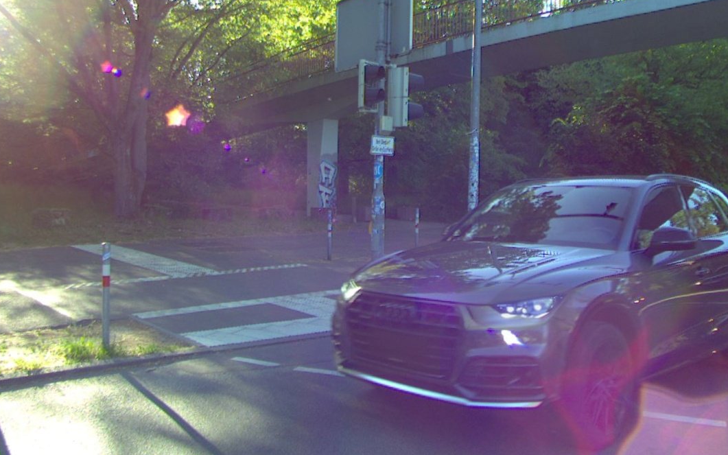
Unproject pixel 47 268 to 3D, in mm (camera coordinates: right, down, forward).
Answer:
(-5064, 643, 10519)

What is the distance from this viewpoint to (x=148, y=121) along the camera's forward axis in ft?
70.4

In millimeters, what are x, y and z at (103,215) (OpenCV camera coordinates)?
(-8342, -342, 21130)

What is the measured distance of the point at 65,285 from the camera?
925 cm

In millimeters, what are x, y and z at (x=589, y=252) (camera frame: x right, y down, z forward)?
(1438, 153, 4576)

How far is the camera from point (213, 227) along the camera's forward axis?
1803 centimetres

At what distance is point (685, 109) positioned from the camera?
917 inches

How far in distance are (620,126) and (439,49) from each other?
22.0 feet

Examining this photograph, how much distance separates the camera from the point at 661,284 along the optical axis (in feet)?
15.6

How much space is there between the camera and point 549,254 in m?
4.66

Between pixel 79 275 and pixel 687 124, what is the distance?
19567 millimetres

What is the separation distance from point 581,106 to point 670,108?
3429mm

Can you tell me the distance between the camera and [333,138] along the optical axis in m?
26.8

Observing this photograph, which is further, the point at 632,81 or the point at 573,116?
the point at 632,81

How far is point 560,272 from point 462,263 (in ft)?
2.02

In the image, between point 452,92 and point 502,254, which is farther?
point 452,92

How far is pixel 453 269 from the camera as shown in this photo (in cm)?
454

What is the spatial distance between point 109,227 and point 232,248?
4.68 m

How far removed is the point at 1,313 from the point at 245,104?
20.6 meters

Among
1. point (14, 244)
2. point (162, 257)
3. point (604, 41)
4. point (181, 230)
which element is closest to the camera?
point (162, 257)

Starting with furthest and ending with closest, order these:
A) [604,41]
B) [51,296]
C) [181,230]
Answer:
1. [604,41]
2. [181,230]
3. [51,296]

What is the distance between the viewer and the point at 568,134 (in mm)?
23062

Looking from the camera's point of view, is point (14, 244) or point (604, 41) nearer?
point (14, 244)
